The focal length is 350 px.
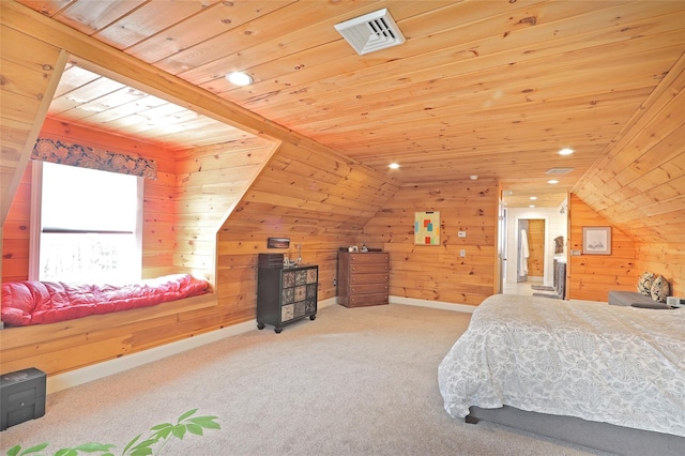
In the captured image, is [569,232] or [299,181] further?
[569,232]

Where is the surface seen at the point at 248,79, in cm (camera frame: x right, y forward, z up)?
(-65, 243, 103)

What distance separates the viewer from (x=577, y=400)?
2.09 metres

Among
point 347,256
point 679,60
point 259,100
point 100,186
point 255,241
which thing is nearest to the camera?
point 679,60

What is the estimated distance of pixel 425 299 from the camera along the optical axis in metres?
6.19

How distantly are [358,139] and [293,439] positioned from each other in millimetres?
2805

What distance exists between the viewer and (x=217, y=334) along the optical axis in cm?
409

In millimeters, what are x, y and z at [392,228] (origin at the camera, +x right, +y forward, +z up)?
(932, 6570, -10)

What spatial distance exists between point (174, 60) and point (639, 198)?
4.94 m

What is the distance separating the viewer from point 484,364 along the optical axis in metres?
2.28

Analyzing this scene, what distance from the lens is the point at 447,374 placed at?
2398 millimetres

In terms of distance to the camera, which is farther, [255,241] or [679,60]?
[255,241]

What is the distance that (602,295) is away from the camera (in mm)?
6367

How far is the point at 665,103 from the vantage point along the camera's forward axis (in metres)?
2.38

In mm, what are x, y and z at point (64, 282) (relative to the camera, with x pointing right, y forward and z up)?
(-2668, 3371, -519)

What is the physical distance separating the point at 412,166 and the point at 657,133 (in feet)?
8.78

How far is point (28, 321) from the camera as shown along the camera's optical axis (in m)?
2.59

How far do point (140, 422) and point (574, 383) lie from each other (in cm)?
276

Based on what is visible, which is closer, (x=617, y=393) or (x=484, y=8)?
(x=484, y=8)

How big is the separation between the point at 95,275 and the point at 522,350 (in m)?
4.06

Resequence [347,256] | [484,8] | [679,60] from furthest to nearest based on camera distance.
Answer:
[347,256] → [679,60] → [484,8]

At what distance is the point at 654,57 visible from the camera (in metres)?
1.99

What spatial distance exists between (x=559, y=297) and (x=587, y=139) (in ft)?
17.8
